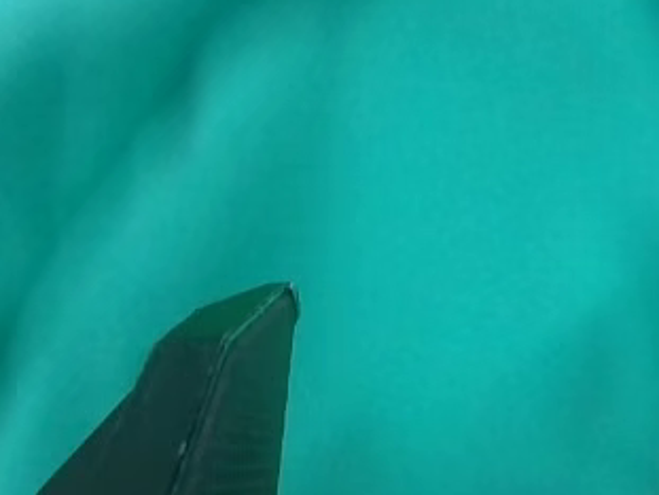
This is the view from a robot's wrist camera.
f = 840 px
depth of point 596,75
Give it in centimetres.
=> 16.5 centimetres.
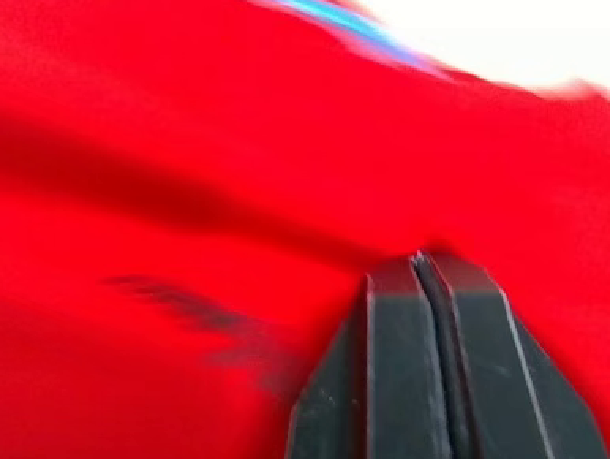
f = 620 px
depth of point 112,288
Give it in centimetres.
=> 8.8 centimetres.
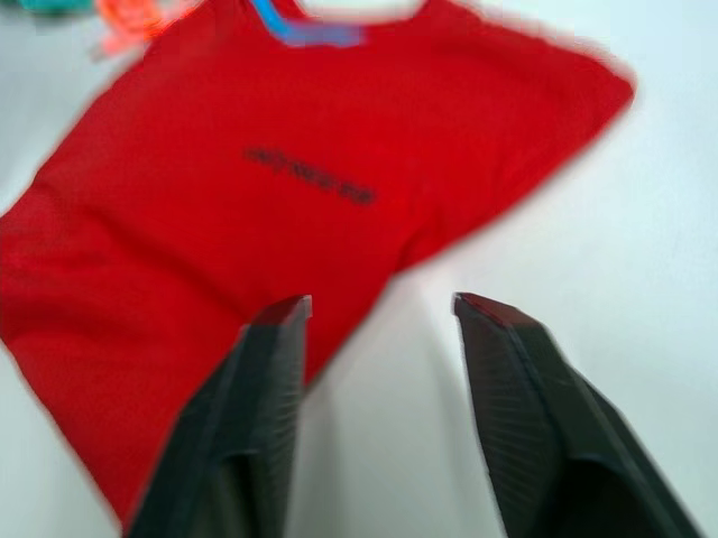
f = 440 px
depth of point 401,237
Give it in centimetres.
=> 14.5 centimetres.
